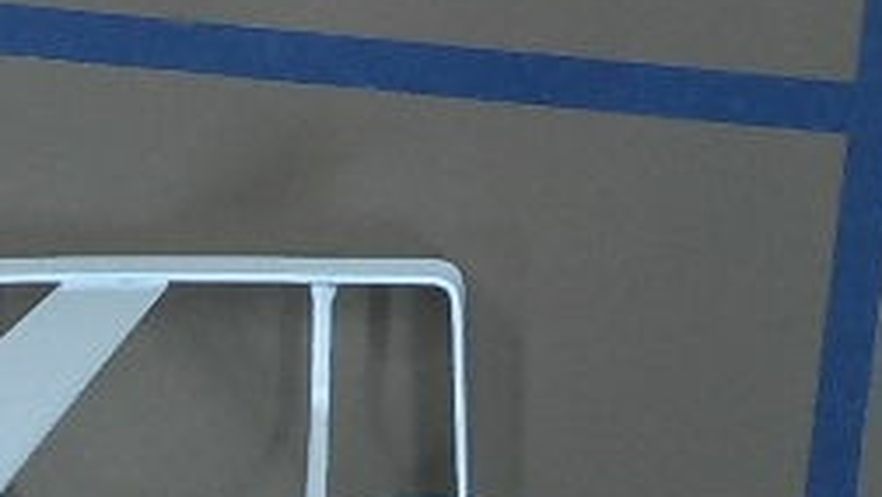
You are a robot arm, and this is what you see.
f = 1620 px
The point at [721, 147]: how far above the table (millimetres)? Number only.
0
